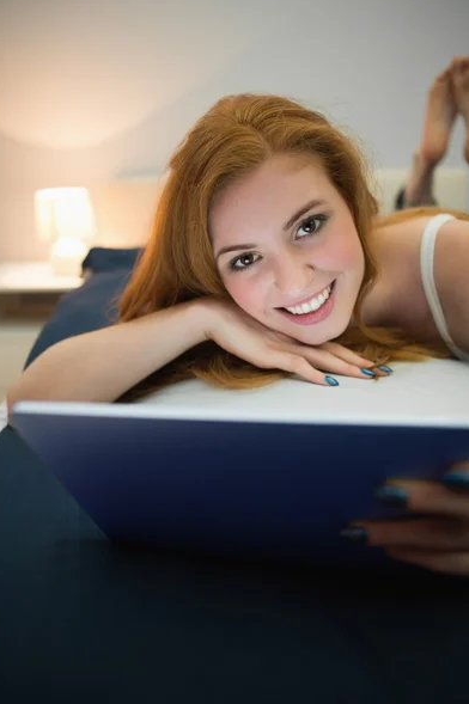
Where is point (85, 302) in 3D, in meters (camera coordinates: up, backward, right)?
(0.14, -1.75, -0.43)

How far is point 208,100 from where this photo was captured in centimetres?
264

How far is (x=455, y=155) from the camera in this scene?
2.70m

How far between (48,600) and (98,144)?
2.42 m

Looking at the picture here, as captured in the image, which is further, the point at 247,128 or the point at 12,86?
the point at 12,86

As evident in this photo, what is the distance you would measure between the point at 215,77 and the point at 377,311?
6.12ft

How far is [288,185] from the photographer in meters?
0.90

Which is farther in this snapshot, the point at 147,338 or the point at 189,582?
the point at 147,338

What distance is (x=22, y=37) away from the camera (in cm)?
267

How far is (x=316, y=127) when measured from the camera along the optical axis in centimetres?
96

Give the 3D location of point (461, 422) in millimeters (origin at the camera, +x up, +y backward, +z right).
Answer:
(-52, -443, 166)

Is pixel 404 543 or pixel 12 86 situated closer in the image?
pixel 404 543

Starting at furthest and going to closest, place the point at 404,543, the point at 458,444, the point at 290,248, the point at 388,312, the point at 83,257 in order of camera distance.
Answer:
the point at 83,257 > the point at 388,312 > the point at 290,248 > the point at 404,543 > the point at 458,444

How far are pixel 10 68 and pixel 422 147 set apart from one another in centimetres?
189

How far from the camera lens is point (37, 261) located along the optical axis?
294 centimetres

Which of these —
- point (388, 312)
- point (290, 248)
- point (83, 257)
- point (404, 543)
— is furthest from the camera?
point (83, 257)

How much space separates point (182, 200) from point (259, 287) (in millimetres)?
181

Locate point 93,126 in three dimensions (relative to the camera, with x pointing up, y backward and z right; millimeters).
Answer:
(1017, -2730, -632)

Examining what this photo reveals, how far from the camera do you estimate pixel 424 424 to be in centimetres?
45

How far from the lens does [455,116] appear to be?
5.94 feet

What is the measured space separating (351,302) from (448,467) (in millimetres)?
475

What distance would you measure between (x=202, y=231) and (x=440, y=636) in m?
0.61

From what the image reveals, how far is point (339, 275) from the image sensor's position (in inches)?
36.7
